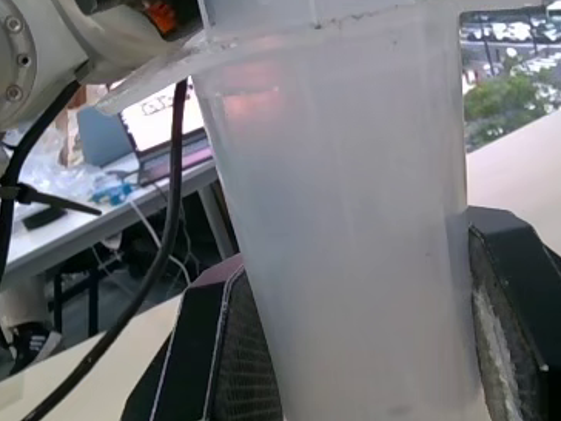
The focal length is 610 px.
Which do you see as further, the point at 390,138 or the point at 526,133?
the point at 526,133

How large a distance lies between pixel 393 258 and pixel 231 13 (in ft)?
0.123

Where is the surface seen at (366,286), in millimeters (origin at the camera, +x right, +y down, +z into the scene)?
(11, 10, 78)

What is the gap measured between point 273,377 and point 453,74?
0.048 metres

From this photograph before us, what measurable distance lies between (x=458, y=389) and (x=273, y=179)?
40mm

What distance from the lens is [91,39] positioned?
0.205 metres

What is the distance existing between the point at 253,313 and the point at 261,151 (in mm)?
24

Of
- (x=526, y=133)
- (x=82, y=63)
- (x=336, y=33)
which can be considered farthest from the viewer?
(x=526, y=133)

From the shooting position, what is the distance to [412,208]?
7.7 centimetres

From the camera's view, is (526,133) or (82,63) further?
(526,133)

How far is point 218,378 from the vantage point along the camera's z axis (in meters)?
0.067

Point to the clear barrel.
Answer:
[330, 165]

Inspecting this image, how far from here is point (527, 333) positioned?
0.063 meters

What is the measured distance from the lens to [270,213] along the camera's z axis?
7.8cm

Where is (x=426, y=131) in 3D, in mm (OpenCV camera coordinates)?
(18, -10, 75)

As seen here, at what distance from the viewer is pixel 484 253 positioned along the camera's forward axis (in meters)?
0.077

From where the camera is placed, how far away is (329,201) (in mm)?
75

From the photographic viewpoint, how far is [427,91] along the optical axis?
2.89 inches
